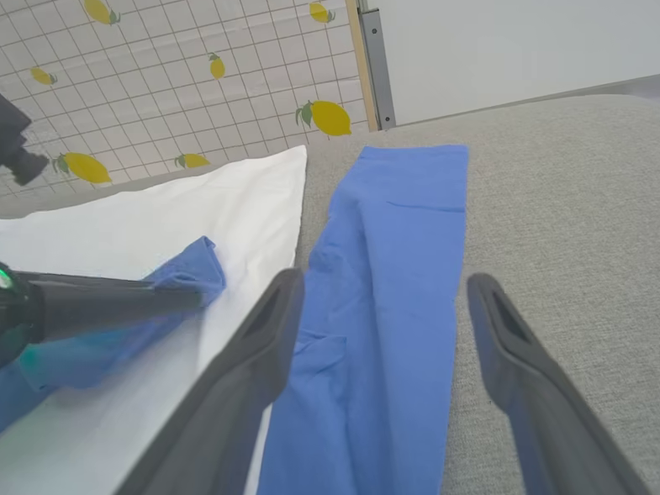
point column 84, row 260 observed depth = 35.5cm
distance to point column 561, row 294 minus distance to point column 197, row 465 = 16.2cm
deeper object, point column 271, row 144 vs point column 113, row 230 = Point column 271, row 144
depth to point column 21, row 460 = 22.5cm
